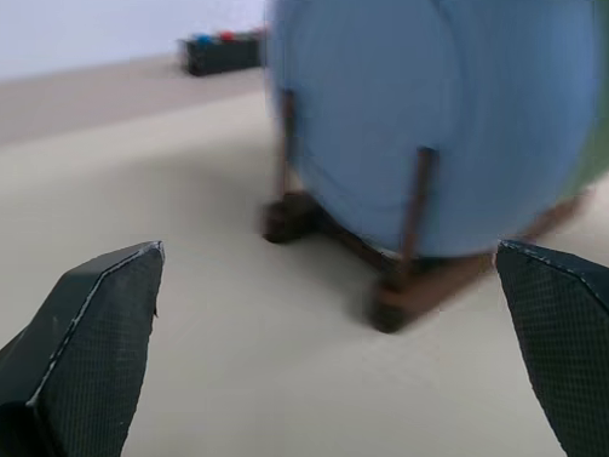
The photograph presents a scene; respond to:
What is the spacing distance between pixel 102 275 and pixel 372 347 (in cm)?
18.6

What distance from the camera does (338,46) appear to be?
23.4 cm

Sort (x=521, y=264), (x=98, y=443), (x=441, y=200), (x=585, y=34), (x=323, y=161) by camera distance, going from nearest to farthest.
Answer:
(x=98, y=443) < (x=521, y=264) < (x=585, y=34) < (x=441, y=200) < (x=323, y=161)

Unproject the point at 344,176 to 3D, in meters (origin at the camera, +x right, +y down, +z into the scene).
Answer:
(0.022, -0.029, 0.264)

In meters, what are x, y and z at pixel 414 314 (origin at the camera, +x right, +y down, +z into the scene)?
(0.058, 0.045, 0.255)

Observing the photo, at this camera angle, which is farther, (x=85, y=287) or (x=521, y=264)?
(x=521, y=264)

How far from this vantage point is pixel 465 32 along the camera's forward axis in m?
0.179

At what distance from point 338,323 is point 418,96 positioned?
0.120 m

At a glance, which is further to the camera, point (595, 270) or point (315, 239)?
point (315, 239)

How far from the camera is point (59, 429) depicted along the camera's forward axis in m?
0.059

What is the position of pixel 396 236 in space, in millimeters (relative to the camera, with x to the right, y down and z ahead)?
(47, 4, 250)

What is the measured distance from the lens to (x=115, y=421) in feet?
0.245

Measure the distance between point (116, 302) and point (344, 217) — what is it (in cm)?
21.0

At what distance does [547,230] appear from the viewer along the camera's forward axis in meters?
0.335

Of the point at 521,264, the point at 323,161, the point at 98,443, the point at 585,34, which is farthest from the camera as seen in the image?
the point at 323,161

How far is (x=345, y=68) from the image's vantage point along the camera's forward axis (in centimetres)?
23.5

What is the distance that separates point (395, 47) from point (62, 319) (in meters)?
0.185

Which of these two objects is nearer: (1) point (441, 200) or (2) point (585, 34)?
(2) point (585, 34)

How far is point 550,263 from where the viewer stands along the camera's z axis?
0.083 metres

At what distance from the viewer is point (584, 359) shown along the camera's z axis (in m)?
0.075

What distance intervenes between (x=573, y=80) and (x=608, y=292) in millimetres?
136

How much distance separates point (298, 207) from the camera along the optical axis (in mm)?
311
